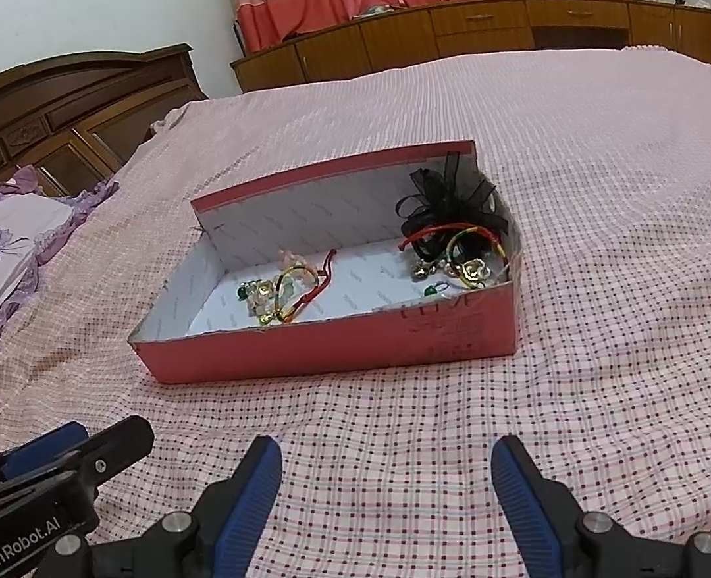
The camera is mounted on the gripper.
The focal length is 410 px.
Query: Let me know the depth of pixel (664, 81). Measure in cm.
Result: ~56.9 centimeters
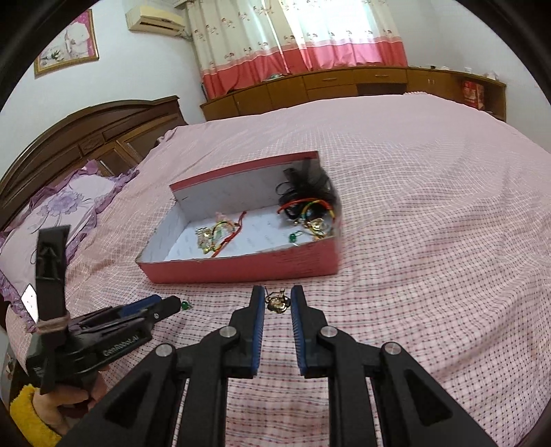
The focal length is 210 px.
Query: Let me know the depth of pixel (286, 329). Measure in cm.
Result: ~17.3 centimeters
